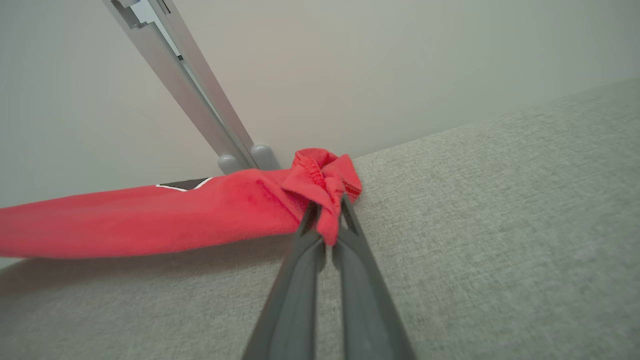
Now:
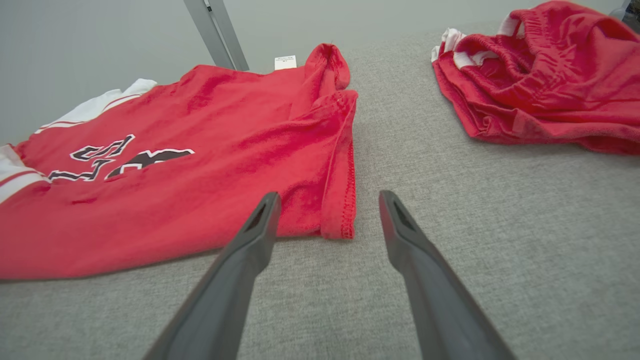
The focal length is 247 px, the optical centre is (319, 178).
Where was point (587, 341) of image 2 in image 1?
out of view
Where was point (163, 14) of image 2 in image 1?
[134, 95]
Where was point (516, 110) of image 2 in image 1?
out of view
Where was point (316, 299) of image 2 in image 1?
out of view
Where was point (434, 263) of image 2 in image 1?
on the gripper
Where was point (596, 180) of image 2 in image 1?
out of view
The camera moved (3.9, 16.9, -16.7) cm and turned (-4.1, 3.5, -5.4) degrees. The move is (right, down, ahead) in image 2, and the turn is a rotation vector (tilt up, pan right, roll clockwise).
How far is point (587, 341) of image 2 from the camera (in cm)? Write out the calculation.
In image 1: out of view, so can't triangulate
Estimated depth ≈ 9.7 cm
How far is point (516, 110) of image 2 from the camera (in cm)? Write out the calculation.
In image 1: out of view, so can't triangulate
Estimated depth ≈ 14.1 cm
